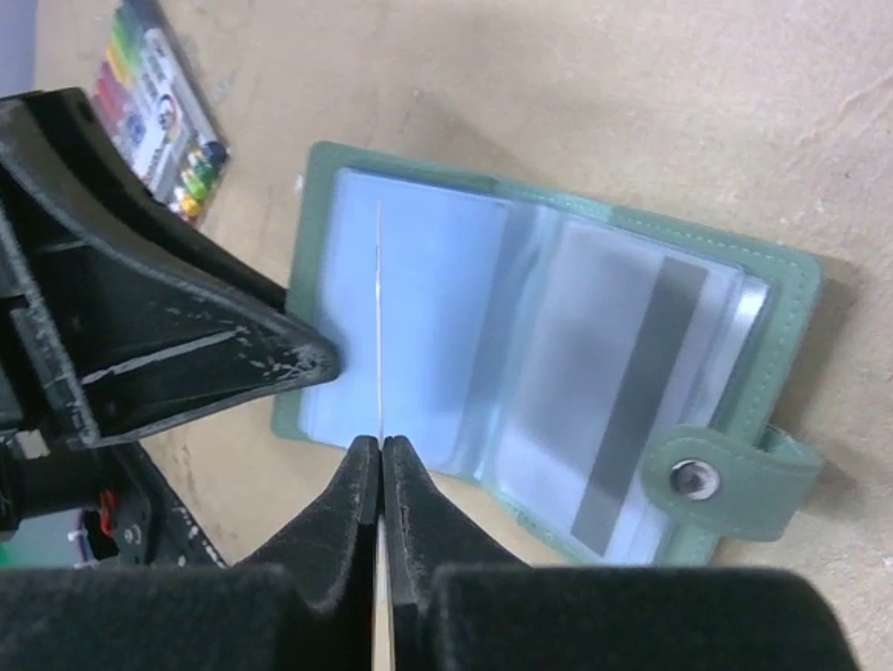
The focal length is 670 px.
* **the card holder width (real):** 13.8 centimeters
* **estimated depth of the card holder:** 18.9 centimeters
